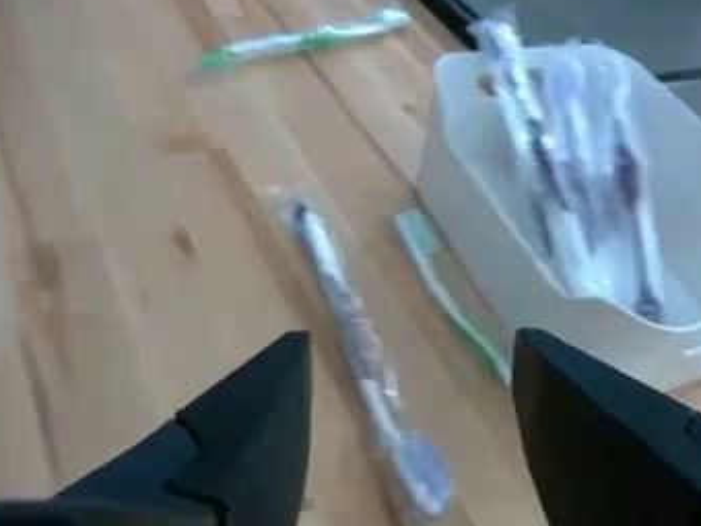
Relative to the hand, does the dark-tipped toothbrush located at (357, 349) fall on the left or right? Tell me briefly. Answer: Left, no doubt.
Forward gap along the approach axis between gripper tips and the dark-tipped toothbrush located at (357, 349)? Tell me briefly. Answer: 0.186 metres along the approach axis.
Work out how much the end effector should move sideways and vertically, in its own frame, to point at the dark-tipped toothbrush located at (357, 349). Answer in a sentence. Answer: It's 0.014 metres left and 0.100 metres down in the gripper's frame.
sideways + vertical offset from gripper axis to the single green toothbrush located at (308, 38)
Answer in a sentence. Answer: It needs 0.052 metres left and 0.029 metres up.
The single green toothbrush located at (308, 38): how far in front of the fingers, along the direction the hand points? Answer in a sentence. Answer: That'd be 0.422 metres.
